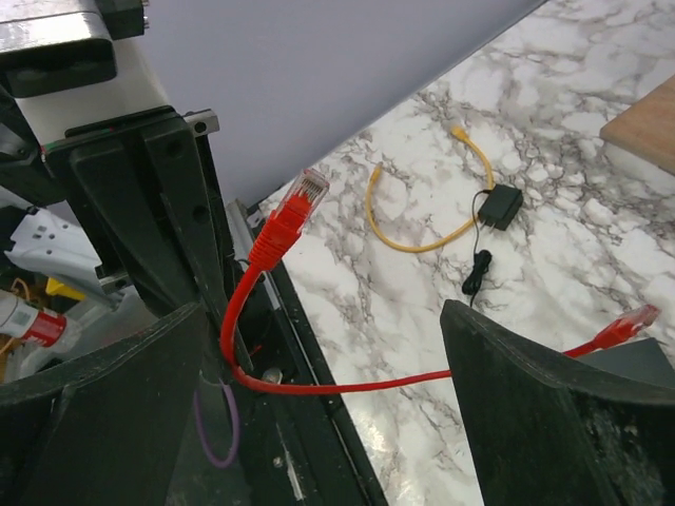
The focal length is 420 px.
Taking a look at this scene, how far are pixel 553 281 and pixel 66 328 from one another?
0.804 metres

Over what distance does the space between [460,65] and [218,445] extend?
2.307ft

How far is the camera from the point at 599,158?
504mm

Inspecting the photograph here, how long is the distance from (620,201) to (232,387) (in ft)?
1.750

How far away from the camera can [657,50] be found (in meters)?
0.552

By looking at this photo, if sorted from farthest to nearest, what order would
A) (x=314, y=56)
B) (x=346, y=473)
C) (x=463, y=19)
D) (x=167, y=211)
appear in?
(x=463, y=19), (x=314, y=56), (x=346, y=473), (x=167, y=211)

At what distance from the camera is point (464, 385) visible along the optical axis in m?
0.120

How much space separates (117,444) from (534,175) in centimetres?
55.6

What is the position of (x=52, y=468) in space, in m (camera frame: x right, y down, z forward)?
(-0.048, 0.036, 0.068)

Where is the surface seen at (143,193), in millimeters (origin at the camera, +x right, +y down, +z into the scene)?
(-90, -28, 189)

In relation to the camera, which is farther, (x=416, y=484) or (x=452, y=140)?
(x=452, y=140)

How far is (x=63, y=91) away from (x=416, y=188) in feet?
1.627

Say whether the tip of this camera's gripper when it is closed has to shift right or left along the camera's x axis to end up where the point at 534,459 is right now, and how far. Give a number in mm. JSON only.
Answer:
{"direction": "right", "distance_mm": 43}

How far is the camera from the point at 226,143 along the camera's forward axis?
710 millimetres

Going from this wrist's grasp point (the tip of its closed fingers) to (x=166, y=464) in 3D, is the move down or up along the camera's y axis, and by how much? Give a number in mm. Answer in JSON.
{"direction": "down", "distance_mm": 37}

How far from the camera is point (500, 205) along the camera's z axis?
50.1 cm

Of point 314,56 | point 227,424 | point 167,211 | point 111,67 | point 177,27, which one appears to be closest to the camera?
point 111,67

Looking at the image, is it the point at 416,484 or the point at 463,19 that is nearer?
the point at 416,484

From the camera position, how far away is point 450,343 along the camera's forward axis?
0.441 feet

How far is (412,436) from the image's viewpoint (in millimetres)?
431

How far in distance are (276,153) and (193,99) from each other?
0.563 ft

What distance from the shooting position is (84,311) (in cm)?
80.8

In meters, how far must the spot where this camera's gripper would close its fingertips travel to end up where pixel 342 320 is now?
0.402

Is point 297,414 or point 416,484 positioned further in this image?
point 297,414

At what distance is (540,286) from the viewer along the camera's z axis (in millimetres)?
455

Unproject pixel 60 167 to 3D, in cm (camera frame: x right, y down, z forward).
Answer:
(-12.0, -3.8, 17.6)

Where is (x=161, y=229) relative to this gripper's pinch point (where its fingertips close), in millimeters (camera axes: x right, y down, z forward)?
(-79, -32, 48)
